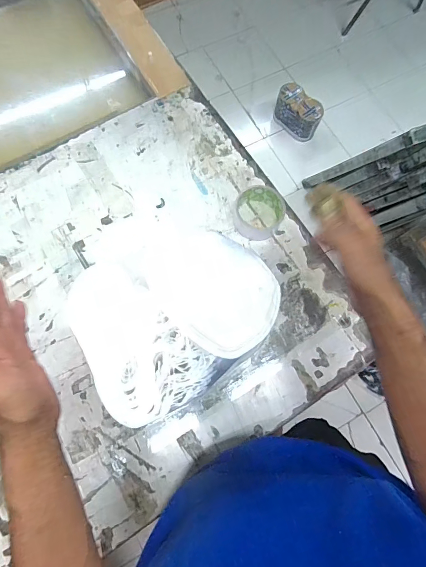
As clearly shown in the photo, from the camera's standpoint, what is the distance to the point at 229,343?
12.58 inches

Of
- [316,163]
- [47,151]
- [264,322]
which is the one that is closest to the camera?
[264,322]

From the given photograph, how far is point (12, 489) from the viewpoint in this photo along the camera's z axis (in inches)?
11.13

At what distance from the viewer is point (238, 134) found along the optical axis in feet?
5.335

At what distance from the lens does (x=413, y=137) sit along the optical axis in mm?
908

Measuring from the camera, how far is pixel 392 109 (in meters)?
1.636

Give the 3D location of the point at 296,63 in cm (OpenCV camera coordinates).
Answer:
(40.0, -106.0, 171.8)

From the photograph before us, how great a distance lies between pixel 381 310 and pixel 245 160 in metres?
0.435

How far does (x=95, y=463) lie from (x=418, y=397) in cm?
44.6

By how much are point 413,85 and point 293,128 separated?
64.8 centimetres

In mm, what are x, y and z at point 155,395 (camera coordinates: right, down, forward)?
(-50, 97, 310)

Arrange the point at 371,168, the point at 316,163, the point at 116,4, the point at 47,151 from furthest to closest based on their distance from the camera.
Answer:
the point at 316,163 → the point at 371,168 → the point at 116,4 → the point at 47,151

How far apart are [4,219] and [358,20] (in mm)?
1825

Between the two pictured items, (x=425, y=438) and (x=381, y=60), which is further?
(x=381, y=60)

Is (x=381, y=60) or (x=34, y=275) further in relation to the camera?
(x=381, y=60)

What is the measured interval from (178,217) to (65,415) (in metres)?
0.376

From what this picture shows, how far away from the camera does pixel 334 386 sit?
1.895 feet

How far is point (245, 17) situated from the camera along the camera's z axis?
1.722m

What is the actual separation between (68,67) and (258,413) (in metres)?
0.780

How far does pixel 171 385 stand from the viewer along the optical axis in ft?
1.035

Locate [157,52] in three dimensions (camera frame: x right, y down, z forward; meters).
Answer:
(-0.114, -0.478, 0.738)

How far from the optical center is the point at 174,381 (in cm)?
31.7

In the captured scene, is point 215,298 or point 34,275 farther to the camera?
point 34,275
